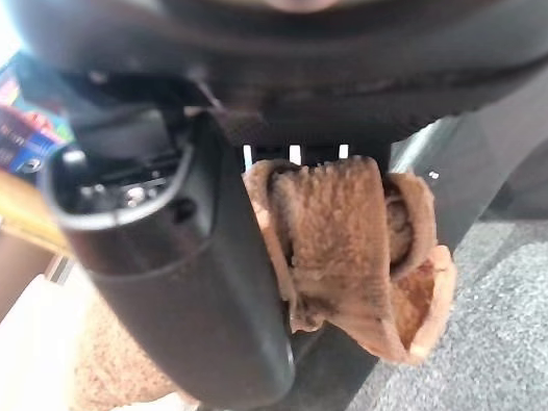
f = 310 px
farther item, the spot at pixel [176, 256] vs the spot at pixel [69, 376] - the spot at pixel [69, 376]
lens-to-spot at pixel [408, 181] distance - 3.2 inches
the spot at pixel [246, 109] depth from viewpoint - 2.5 inches
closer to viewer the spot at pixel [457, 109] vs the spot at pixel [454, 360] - the spot at pixel [457, 109]
